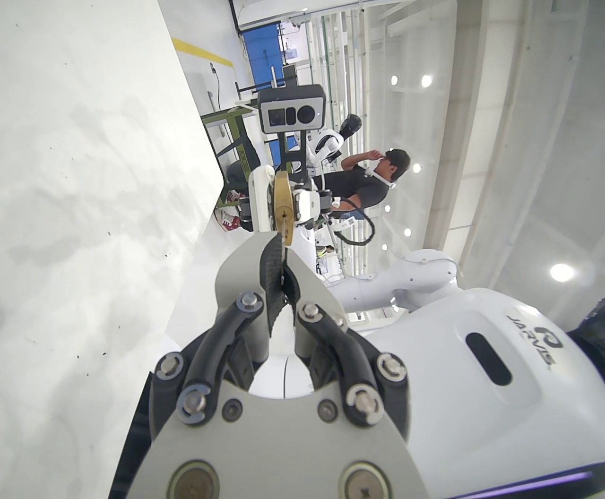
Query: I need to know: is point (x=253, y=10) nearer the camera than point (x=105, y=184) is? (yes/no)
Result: no
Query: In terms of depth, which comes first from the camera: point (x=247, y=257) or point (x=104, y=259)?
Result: point (x=247, y=257)
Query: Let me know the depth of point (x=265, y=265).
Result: approx. 106 mm
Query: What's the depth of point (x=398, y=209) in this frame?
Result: approx. 5139 mm
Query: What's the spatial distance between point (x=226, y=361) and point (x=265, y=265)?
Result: approx. 45 mm
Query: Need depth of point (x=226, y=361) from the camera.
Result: approx. 73 mm
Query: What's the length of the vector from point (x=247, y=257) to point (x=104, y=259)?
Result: approx. 208 mm
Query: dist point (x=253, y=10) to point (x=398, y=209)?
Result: approx. 5226 mm
